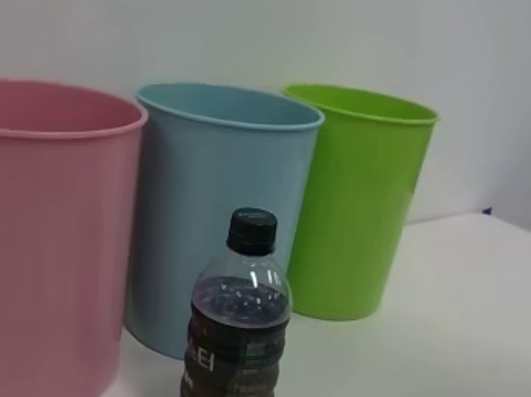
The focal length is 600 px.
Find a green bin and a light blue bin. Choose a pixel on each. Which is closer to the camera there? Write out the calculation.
Green bin: pixel (356, 196), depth ≈ 59.4 cm
Light blue bin: pixel (212, 203), depth ≈ 48.5 cm
Depths: 48.5 < 59.4
Answer: light blue bin
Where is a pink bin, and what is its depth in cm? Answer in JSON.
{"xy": [22, 239], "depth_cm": 39.1}
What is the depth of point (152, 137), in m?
0.484
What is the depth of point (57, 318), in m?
0.428
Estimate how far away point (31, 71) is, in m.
0.501
